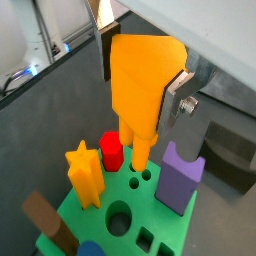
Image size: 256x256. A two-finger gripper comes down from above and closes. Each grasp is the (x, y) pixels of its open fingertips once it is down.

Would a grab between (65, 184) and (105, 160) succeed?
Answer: Yes

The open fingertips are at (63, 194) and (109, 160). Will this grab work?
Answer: Yes

